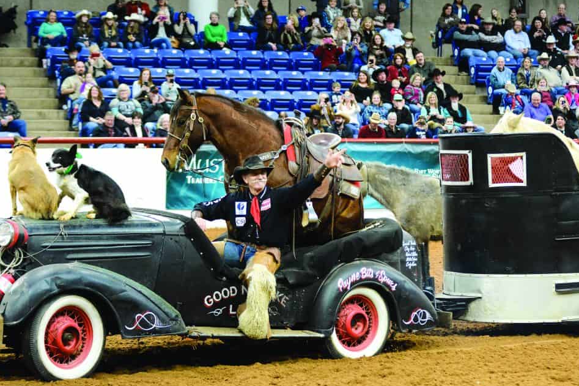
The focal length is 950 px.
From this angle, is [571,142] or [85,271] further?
[571,142]

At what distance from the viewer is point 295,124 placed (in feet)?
28.5

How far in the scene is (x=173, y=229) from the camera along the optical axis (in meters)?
7.05

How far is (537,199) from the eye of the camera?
8309 millimetres

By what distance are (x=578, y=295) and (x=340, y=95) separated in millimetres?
11306

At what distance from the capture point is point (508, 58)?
2394 cm

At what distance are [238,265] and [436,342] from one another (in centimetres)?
207

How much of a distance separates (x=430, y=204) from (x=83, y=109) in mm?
7072

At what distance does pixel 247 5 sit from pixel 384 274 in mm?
16286

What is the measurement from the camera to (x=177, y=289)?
6.99m

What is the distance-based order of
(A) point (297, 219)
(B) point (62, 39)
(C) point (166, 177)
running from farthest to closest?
(B) point (62, 39), (C) point (166, 177), (A) point (297, 219)

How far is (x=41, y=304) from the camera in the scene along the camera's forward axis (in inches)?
248

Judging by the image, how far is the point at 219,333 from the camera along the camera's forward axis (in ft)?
22.6

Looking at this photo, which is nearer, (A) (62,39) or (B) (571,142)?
(B) (571,142)

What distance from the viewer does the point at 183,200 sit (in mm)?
14751

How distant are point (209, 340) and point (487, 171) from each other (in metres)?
2.90

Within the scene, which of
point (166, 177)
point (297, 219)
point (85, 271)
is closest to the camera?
point (85, 271)

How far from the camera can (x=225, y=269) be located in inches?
281

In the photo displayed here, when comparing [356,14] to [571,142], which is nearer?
[571,142]

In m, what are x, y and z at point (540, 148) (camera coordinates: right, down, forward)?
(2.20, -0.39, 8.30)

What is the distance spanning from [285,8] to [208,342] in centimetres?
1911

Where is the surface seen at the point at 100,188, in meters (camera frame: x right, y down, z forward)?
(-1.39, -0.03, 7.02)

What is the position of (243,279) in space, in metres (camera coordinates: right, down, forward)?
(-0.35, 0.64, 7.09)
